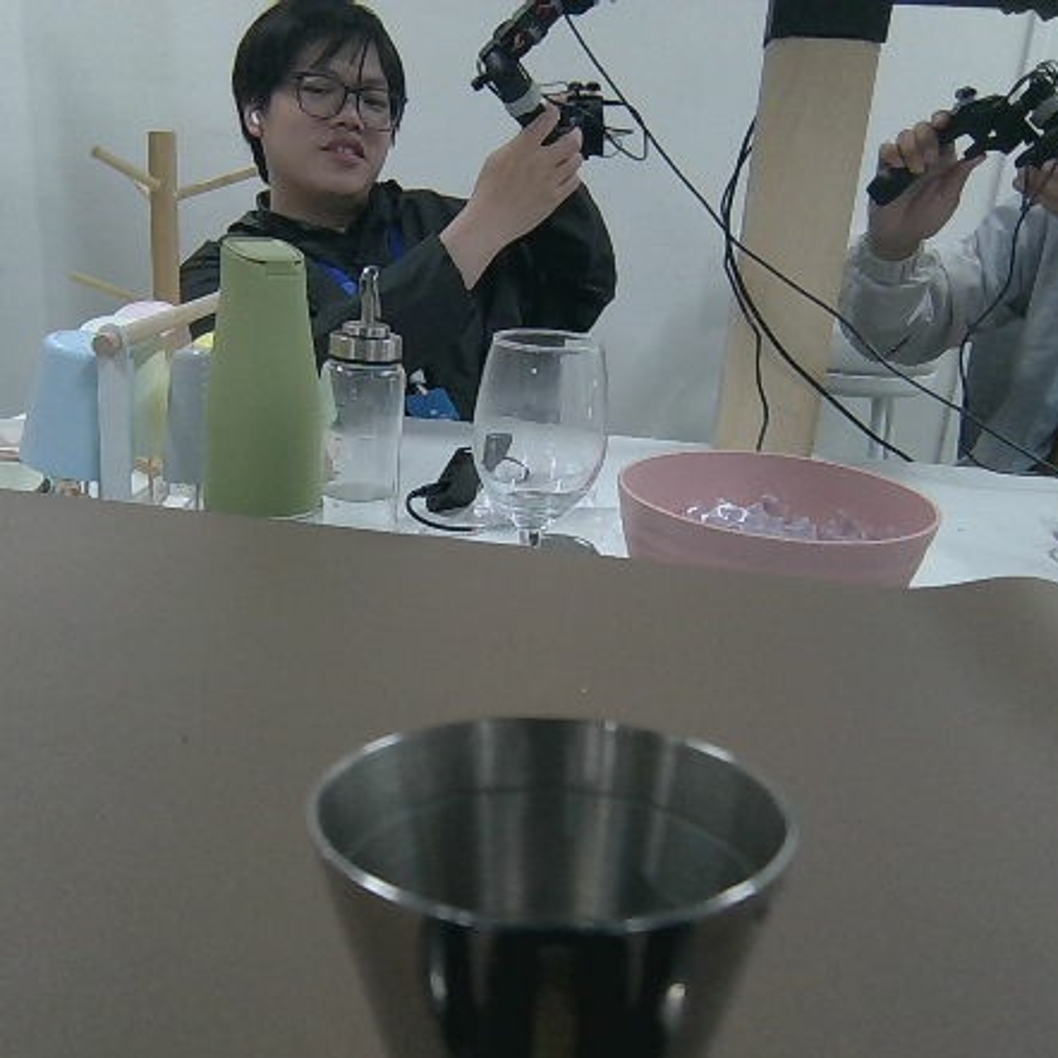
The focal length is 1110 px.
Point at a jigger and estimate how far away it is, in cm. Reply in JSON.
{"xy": [554, 884], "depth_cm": 18.7}
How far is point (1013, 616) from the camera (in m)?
0.499
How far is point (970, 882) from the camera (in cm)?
32.1
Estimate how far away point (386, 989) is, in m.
0.153
